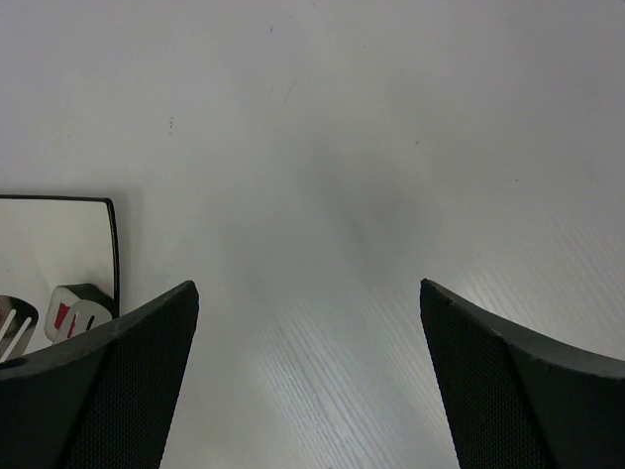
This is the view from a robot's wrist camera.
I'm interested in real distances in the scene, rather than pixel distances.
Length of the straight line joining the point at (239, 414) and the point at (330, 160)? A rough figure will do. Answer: Straight line: 0.19m.
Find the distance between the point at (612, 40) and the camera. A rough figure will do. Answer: Close to 0.23m.
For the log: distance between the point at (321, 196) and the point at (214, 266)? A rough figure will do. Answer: That's roughly 0.09m.
